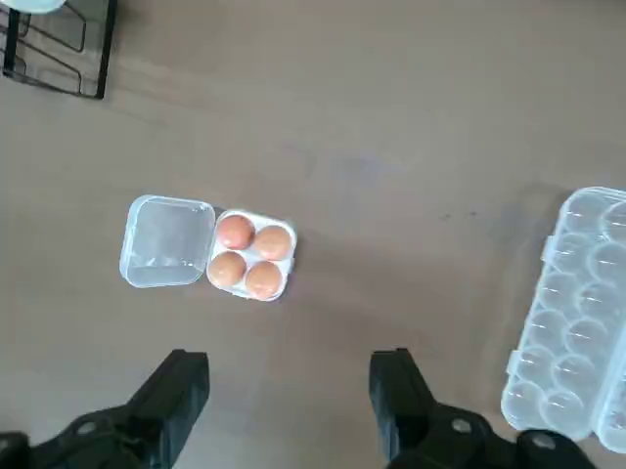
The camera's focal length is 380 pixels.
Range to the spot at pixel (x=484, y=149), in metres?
0.460
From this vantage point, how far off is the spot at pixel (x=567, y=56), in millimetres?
439
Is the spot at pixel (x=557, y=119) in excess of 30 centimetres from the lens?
yep
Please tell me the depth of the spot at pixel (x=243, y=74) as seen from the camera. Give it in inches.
18.6
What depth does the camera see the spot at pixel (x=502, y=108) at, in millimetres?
453
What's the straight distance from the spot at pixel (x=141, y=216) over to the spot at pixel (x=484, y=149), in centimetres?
40.3
